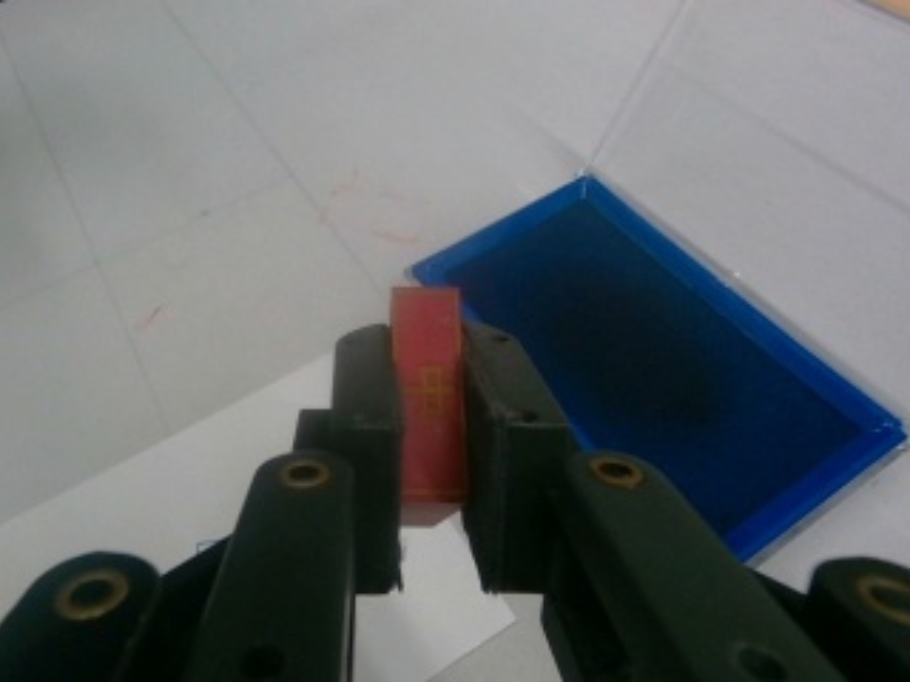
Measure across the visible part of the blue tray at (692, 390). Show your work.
Physical size ≈ 13.1 cm
Opposite edges: (487, 230), (825, 499)
Apparent size = sqrt((825 - 487)^2 + (499 - 230)^2) = 432 px
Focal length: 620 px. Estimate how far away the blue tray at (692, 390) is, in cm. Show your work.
Distance = focal length * physical size / apparent size = 620 * 13.1 / 432 = 18.8 cm
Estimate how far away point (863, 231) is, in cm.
23.4
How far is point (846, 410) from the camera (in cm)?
17.9
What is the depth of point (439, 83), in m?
0.304
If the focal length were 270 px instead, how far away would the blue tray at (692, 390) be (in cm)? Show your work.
Distance = focal length * physical size / apparent size = 270 * 13.1 / 432 = 8.2 cm
